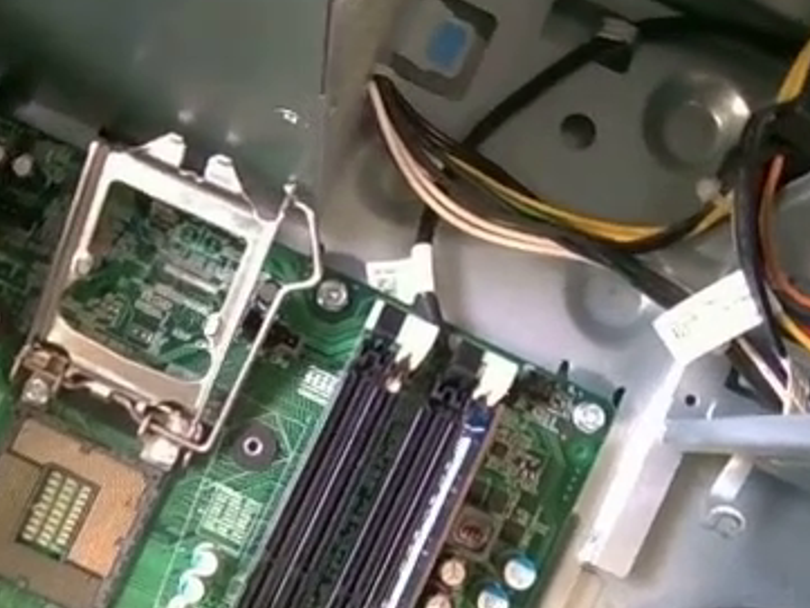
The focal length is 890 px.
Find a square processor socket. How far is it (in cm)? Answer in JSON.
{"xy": [59, 514], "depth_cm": 22.4}
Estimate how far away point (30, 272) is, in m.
0.226
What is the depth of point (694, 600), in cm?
23.8
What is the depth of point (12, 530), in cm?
22.1
